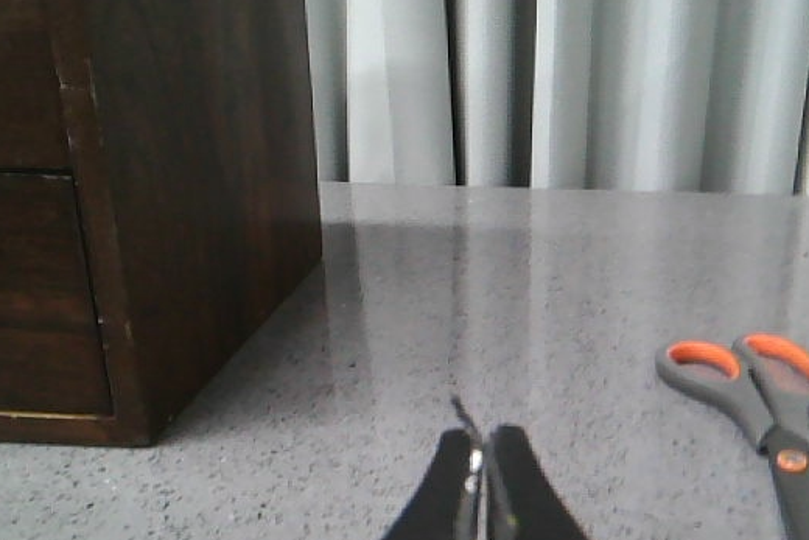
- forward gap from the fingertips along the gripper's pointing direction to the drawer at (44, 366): 17.5 cm
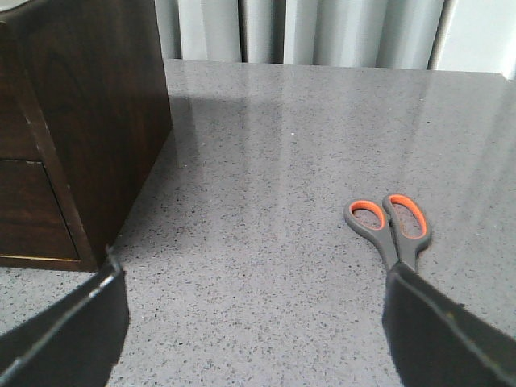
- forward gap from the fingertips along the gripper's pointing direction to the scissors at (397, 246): 21.6 cm
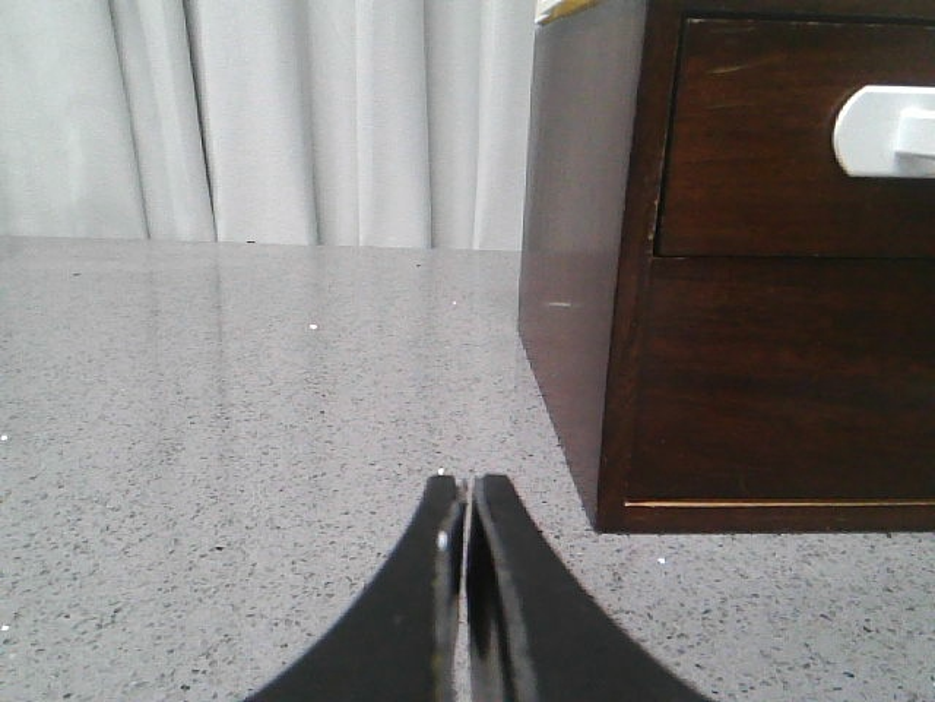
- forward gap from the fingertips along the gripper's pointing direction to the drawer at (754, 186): 15.5 cm
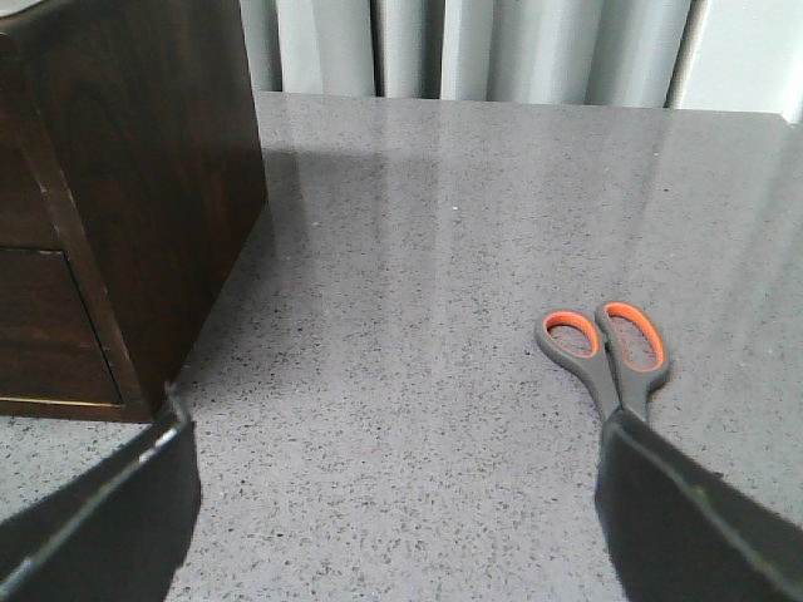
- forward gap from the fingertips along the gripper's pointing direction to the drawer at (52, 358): 18.3 cm
